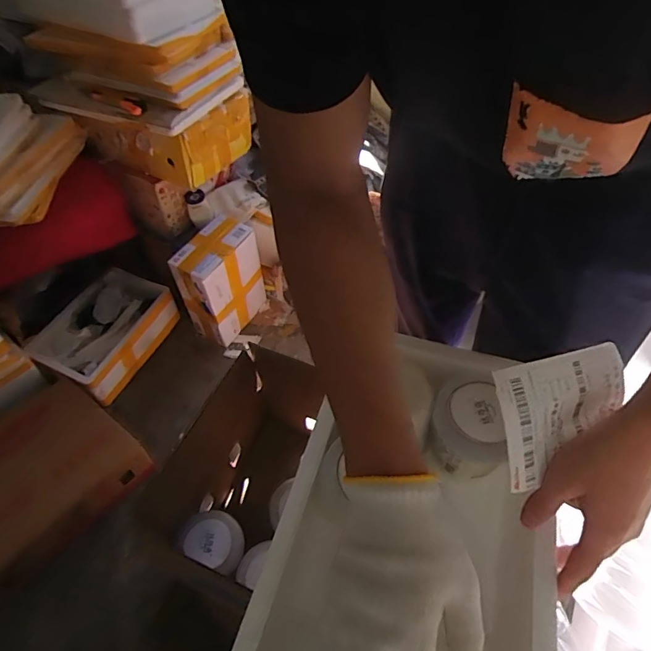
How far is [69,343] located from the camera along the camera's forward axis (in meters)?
1.195

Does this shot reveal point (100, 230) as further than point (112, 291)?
No

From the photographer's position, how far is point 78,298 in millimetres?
1266

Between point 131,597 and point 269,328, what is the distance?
27.88 inches

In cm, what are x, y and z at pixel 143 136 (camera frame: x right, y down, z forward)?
(-40.2, -41.8, 100.6)

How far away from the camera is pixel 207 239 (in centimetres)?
111.7

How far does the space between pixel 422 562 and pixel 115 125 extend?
1.057 metres

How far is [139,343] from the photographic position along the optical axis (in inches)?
46.72

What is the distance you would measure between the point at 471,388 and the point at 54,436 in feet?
2.954

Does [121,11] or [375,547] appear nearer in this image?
[375,547]

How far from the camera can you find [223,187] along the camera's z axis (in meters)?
1.223

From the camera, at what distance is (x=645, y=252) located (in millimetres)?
422

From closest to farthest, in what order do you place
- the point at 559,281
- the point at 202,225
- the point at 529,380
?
the point at 529,380 < the point at 559,281 < the point at 202,225

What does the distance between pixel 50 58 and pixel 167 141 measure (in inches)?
15.78

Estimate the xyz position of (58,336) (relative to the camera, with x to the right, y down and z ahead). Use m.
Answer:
(-0.691, 0.030, 1.182)

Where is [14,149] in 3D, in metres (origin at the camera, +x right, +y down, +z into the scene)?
(-0.629, -0.356, 0.922)

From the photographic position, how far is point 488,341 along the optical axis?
566 millimetres

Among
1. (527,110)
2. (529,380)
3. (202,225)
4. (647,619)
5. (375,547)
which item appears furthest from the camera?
(202,225)

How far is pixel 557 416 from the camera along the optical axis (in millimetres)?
357

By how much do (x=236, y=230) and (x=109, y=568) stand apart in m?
0.791

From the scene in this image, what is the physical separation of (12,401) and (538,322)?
1.132m

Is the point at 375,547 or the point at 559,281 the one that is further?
the point at 559,281

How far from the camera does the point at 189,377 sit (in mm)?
1243
